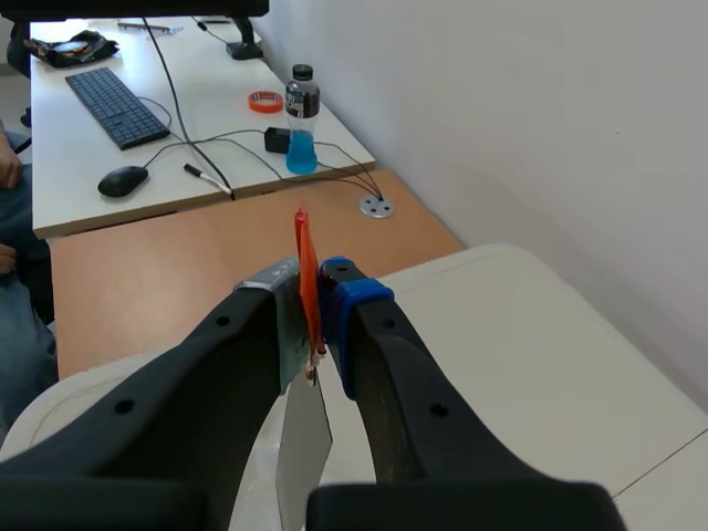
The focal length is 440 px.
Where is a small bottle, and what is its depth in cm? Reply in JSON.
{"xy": [301, 91], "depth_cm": 81.9}
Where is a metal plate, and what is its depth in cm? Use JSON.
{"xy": [374, 207], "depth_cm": 91.4}
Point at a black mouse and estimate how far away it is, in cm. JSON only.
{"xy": [124, 179], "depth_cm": 83.3}
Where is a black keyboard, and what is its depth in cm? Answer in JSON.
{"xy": [114, 105], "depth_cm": 103.3}
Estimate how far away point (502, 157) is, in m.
0.71
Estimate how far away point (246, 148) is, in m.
0.99
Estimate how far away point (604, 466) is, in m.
0.35
